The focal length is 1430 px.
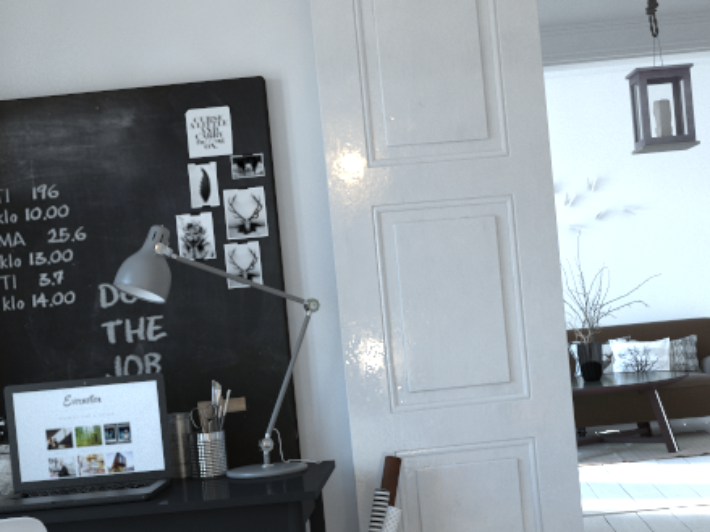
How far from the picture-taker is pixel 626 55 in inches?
287

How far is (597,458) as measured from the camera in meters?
9.56

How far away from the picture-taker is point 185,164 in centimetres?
431

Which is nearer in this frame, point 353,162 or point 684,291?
point 353,162

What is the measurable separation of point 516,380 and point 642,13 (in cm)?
363

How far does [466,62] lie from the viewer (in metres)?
4.22

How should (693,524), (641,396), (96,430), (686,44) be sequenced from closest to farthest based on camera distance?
(96,430), (693,524), (686,44), (641,396)

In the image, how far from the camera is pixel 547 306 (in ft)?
13.8

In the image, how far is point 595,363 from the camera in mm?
9883

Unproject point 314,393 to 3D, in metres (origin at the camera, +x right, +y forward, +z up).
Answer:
(-0.12, 4.33, -0.39)

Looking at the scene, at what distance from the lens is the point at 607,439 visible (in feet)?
32.4

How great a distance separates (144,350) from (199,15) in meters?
1.02

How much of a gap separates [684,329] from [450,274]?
23.4 ft

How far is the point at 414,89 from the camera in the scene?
13.8 ft

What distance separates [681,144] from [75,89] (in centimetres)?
245

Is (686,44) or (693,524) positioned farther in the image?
(686,44)

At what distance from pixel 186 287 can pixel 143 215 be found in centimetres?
25

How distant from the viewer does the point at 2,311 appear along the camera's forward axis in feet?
14.2

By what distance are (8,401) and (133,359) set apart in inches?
17.3

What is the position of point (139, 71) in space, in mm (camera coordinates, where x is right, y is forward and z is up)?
(-646, 4384, 582)

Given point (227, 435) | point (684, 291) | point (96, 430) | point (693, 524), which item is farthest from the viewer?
point (684, 291)

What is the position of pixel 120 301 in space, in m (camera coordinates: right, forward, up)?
(-0.70, 4.31, -0.11)

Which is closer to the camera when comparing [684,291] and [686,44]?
[686,44]
